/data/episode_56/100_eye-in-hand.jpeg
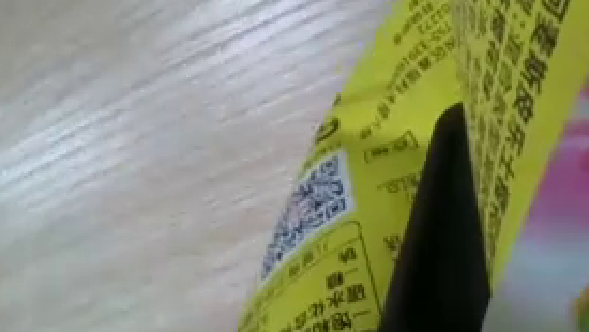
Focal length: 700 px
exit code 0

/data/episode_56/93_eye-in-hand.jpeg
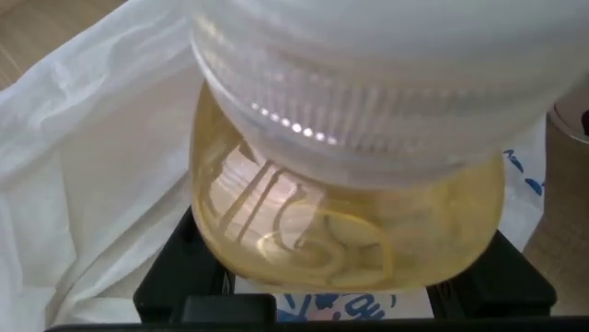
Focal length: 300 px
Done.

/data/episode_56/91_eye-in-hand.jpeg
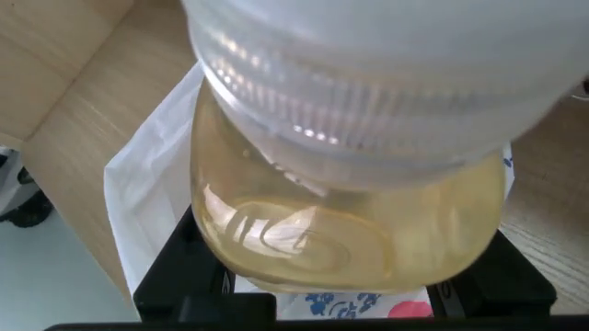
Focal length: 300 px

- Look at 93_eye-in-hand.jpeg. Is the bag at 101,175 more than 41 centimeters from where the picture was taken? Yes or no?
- no
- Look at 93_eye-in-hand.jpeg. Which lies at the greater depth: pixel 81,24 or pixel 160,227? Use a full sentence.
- From the camera's viewpoint, the farther of pixel 81,24 and pixel 160,227 is pixel 81,24.
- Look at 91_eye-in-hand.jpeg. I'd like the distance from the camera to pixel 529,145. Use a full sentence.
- The distance from the camera to pixel 529,145 is 23.1 centimeters.
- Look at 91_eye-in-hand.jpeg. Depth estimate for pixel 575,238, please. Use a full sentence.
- The camera sees pixel 575,238 at a depth of 20.1 centimeters.
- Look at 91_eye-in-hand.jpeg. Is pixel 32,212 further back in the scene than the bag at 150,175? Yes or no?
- yes
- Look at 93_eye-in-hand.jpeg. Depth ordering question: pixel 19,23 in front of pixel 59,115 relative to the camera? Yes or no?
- no
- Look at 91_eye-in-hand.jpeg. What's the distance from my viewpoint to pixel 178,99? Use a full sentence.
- Pixel 178,99 has a depth from the camera of 24.3 centimeters.
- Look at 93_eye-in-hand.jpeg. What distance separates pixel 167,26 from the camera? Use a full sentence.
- In camera coordinates, pixel 167,26 has a depth of 18.4 centimeters.
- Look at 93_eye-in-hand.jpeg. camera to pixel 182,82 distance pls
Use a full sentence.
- Pixel 182,82 has a depth from the camera of 21.0 centimeters.
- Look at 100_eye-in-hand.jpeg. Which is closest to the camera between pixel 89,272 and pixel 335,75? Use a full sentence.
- Between pixel 89,272 and pixel 335,75, the one that comes first in depth is pixel 335,75.
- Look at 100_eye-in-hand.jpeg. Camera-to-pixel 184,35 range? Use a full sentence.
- The distance between the lens and pixel 184,35 is 25.6 centimeters.
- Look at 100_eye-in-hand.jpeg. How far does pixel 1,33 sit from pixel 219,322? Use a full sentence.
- The real-world distance between pixel 219,322 and pixel 1,33 is approximately 13.9 centimeters.
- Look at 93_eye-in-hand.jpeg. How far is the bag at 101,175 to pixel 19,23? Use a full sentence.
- distance from the bag at 101,175 to pixel 19,23 is roughly 33.9 centimeters
